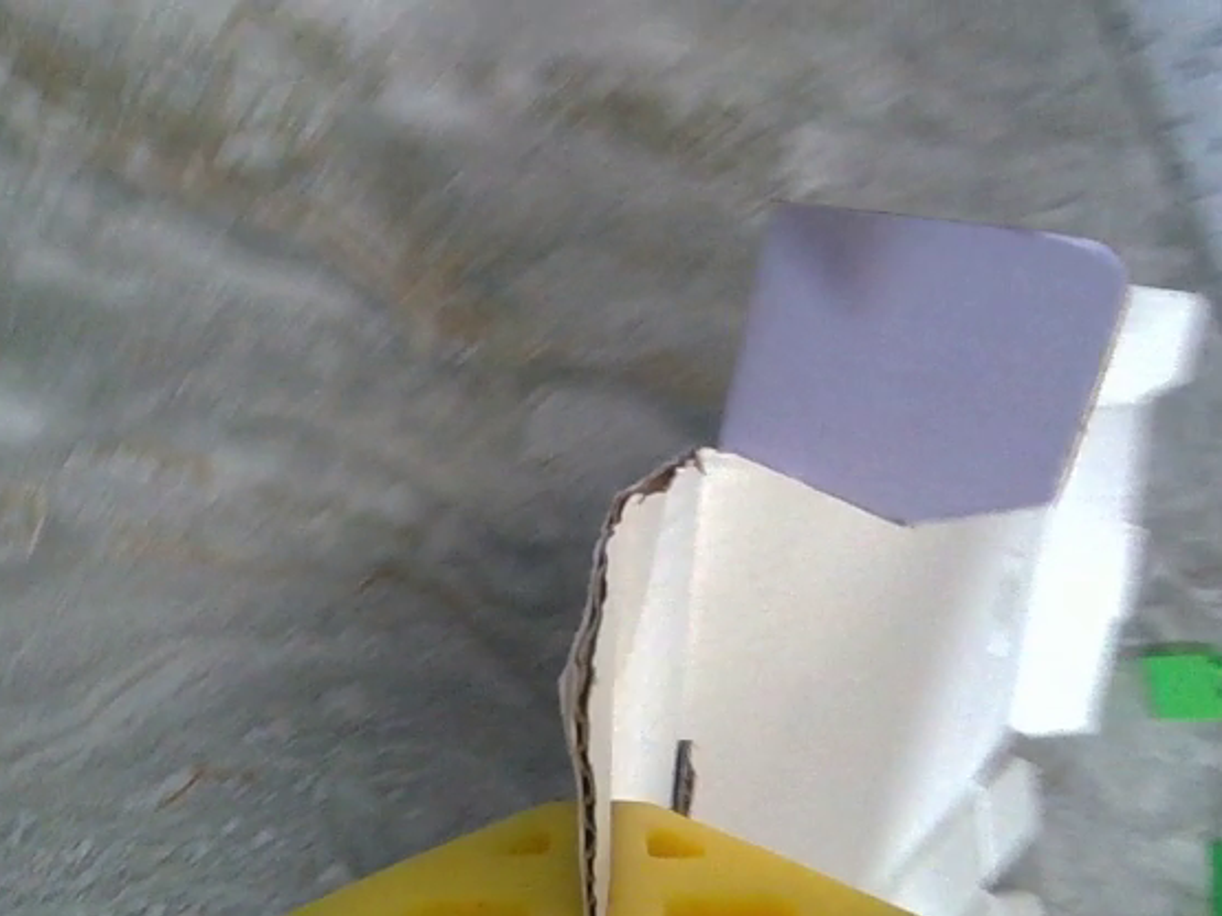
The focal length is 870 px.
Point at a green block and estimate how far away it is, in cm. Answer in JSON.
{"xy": [1190, 677], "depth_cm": 40.4}
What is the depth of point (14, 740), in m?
0.17
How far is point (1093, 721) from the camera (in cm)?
38.5
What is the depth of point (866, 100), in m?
0.38
